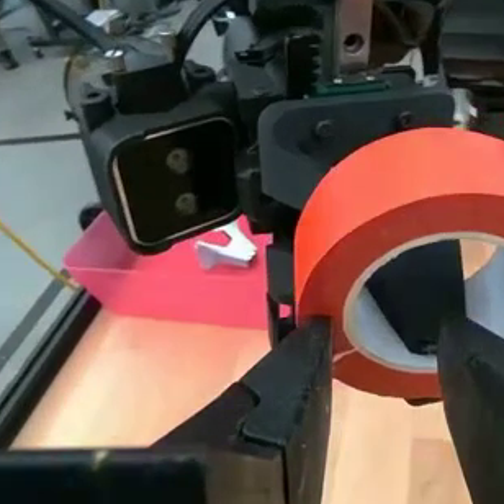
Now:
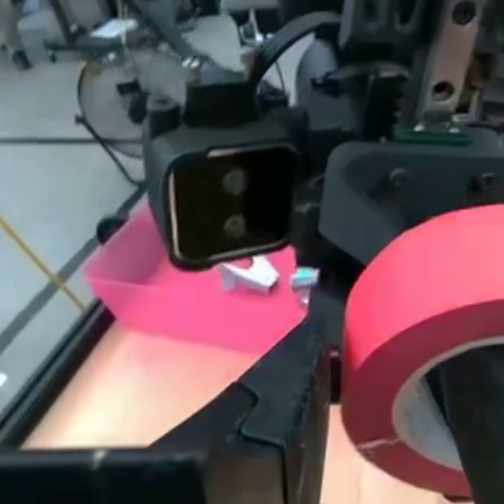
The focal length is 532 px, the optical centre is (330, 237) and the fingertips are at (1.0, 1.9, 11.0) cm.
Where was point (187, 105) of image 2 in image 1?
[118, 94]
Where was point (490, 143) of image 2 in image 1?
[405, 85]
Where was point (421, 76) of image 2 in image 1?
[332, 33]
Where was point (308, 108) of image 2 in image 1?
[235, 80]
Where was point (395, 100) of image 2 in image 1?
[312, 59]
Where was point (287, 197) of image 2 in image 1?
[230, 168]
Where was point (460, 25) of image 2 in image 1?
out of view
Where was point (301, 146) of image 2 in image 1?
[235, 116]
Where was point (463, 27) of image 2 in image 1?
out of view
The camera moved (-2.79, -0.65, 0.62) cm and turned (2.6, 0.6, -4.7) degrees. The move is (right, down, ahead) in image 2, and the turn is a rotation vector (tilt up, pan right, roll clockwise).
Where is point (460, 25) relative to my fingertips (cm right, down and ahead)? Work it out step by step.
In image 1: out of view, so can't triangulate
Depth by eye: about 13.5 cm
Right of the camera = (x - centre x) * depth / focal length = (460 - 330) * 13.5 / 532 = 3.3 cm
Down from the camera = (y - centre y) * depth / focal length = (25 - 237) * 13.5 / 532 = -5.4 cm
From the fingertips = (right, down, depth) - fingertips = (3.3, -5.4, 13.5) - (1.0, 1.9, 11.0) = (2.3, -7.3, 2.5) cm
Between the fingers? no
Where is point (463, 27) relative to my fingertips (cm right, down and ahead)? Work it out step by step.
In image 1: out of view, so can't triangulate
Depth by eye: about 13.5 cm
Right of the camera = (x - centre x) * depth / focal length = (463 - 330) * 13.5 / 532 = 3.4 cm
Down from the camera = (y - centre y) * depth / focal length = (27 - 237) * 13.5 / 532 = -5.3 cm
From the fingertips = (right, down, depth) - fingertips = (3.4, -5.3, 13.5) - (1.0, 1.9, 11.0) = (2.4, -7.2, 2.5) cm
Between the fingers? no
